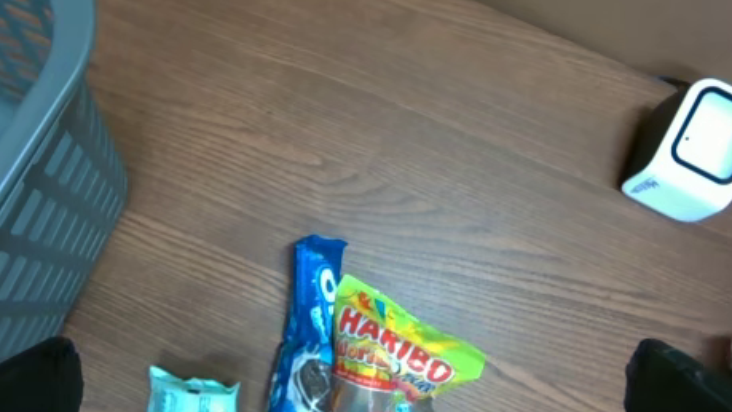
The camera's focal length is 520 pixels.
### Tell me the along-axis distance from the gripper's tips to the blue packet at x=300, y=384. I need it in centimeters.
25.1

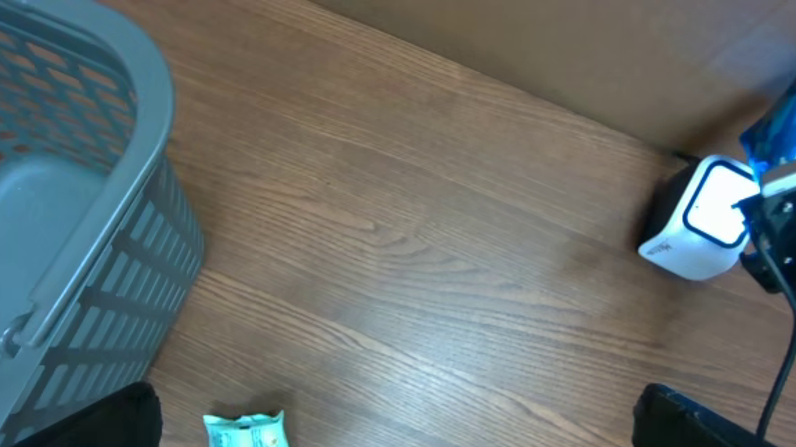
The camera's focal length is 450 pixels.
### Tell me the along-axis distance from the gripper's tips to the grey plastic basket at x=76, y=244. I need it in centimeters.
12.2

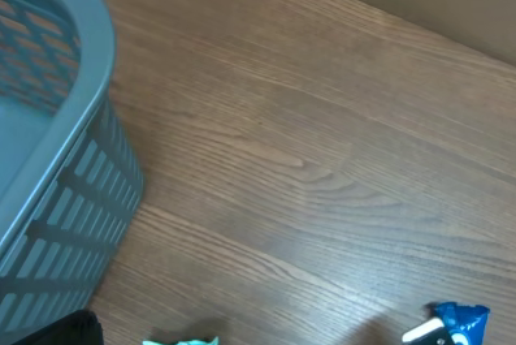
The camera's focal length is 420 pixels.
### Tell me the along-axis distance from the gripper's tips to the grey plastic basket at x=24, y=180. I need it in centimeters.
12.2

